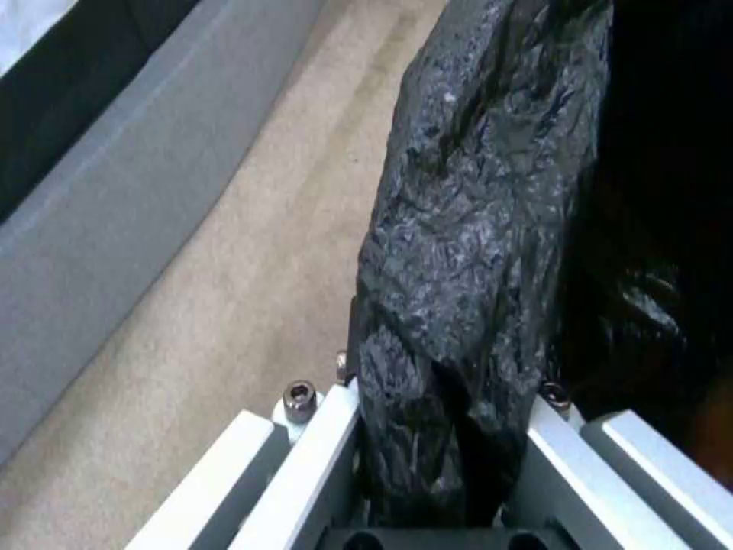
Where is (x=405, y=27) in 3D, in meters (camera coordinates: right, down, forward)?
(0.080, -0.403, 0.794)

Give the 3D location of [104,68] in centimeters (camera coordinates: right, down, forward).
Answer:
(-31.4, -18.8, 44.2)

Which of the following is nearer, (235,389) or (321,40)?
(235,389)

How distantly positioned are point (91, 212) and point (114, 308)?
0.388ft

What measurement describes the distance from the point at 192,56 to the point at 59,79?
163 mm

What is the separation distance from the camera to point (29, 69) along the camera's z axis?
0.370 meters

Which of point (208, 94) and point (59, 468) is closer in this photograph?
point (59, 468)

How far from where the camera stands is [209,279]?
56.7cm

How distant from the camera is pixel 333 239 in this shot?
57.9 cm

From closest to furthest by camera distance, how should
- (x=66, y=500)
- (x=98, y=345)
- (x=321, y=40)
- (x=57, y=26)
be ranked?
(x=57, y=26) < (x=66, y=500) < (x=98, y=345) < (x=321, y=40)

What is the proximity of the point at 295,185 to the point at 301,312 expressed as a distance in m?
0.187

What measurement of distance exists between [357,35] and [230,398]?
61.3 cm

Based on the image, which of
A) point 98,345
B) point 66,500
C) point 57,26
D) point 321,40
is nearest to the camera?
point 57,26

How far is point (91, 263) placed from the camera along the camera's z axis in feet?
1.559

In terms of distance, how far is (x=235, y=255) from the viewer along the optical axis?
582mm

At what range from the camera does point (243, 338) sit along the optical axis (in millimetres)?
522

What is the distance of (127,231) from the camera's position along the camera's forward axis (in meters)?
0.504

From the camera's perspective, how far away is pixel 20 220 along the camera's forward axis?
0.398 m

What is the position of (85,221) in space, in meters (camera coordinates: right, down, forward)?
(-0.343, -0.053, 0.451)

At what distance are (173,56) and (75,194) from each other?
0.185 meters

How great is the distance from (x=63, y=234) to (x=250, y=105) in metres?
0.323

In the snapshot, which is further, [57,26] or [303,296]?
[303,296]

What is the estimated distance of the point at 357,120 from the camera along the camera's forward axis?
685 millimetres
